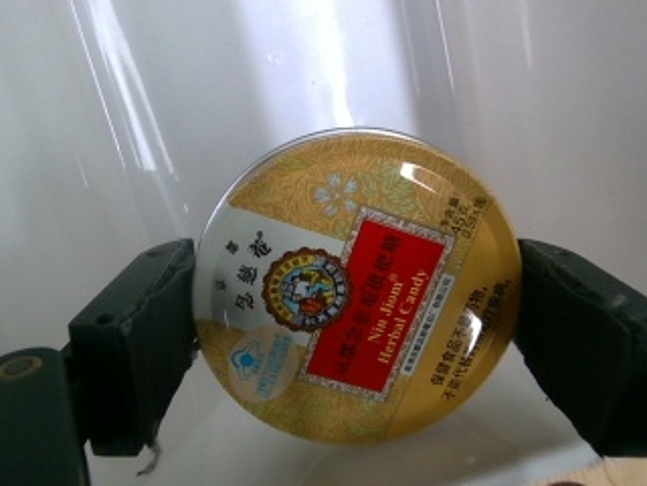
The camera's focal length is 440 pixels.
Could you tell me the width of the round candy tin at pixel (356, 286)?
5.9 centimetres

